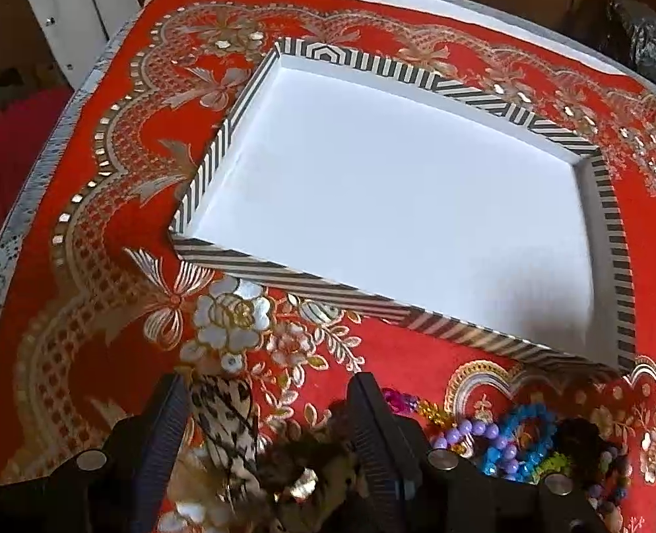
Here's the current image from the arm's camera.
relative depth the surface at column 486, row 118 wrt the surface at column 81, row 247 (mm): 101
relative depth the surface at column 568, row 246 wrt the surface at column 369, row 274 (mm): 41
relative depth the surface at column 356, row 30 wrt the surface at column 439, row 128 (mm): 72
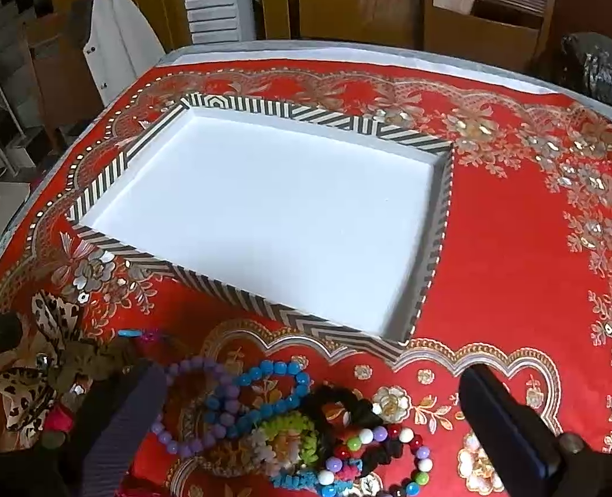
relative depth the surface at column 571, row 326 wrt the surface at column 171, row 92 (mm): -257
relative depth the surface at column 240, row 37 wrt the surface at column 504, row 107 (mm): 606
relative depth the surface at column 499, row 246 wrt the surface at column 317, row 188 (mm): -45
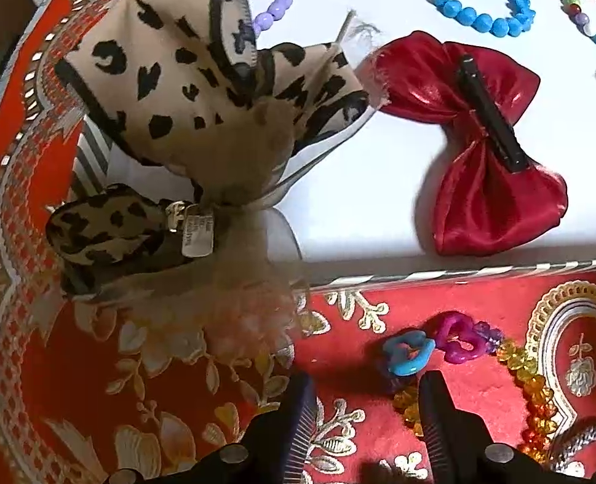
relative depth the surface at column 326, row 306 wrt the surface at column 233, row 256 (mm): 31
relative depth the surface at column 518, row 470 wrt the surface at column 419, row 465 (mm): -58
